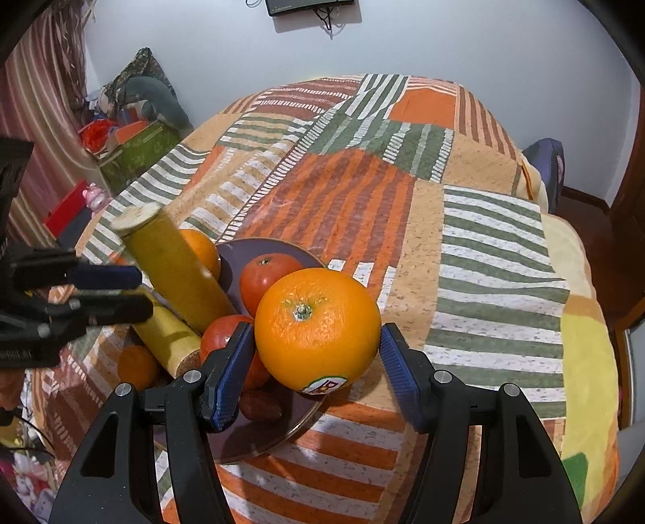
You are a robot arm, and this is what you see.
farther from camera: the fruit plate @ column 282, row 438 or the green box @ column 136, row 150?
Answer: The green box, it's more distant.
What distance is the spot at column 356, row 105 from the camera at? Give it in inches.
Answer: Close to 15.0 inches.
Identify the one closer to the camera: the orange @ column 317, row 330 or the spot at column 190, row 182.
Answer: The orange @ column 317, row 330.
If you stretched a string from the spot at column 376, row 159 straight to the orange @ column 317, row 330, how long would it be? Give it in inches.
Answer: Looks like 10.5 inches.
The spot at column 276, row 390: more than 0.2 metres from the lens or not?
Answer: No.
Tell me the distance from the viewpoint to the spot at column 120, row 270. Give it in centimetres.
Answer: Around 13.2 centimetres.
